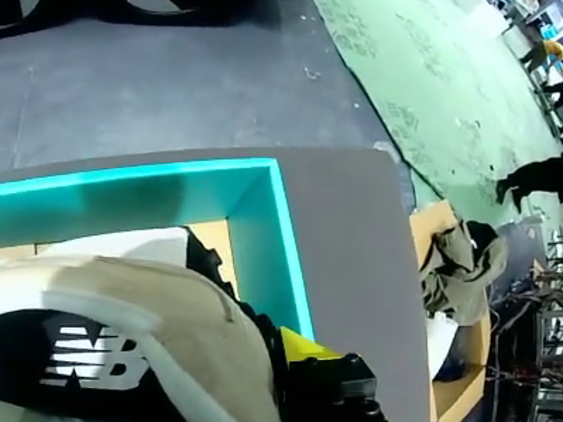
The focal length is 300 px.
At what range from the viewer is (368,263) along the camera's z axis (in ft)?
1.262

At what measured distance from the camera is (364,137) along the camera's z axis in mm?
1507

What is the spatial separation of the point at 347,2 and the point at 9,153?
2.399 meters

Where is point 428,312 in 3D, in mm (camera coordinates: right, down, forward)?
(543, 363, 956)

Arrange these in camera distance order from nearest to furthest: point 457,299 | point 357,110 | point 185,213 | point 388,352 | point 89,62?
1. point 185,213
2. point 388,352
3. point 457,299
4. point 89,62
5. point 357,110

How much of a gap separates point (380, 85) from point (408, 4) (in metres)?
1.705

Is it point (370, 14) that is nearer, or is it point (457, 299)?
point (457, 299)

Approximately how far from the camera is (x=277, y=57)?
1.432 meters

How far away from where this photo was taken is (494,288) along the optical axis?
5.571 feet

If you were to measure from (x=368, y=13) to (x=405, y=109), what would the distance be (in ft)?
3.208

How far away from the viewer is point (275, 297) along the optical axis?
0.213 metres

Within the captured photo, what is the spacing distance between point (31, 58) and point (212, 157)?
4.707ft

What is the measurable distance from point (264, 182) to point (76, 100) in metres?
1.222

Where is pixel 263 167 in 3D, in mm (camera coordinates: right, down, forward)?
(-12, -29, 200)

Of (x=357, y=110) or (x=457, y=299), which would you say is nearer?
(x=457, y=299)

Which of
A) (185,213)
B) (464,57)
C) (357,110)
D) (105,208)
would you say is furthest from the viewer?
(464,57)

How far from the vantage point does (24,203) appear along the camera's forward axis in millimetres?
147

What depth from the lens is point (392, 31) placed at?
6.534ft

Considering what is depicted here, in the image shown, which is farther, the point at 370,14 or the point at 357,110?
the point at 370,14

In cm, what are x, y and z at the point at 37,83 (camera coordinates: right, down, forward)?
(-107.3, -59.1, 91.7)

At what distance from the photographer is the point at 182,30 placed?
126.4cm

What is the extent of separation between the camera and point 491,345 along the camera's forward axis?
157.4 centimetres

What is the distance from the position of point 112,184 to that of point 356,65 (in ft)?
5.925
